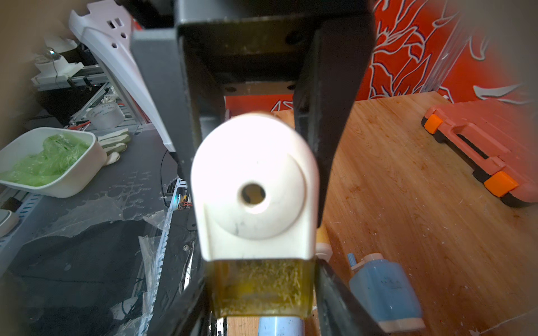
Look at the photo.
the blue sharpener located at [384, 291] forward distance from tips along the approach axis ... 0.08 metres.
shift to point the jaws at the cream pencil sharpener located at [253, 186] ... 0.00 metres left; 0.05 metres up.
the blue sharpener located at [384, 291] L/R of the gripper ... Right.
Up/down to aim the fingers at the blue sharpener located at [384, 291] (camera frame) ... Down.
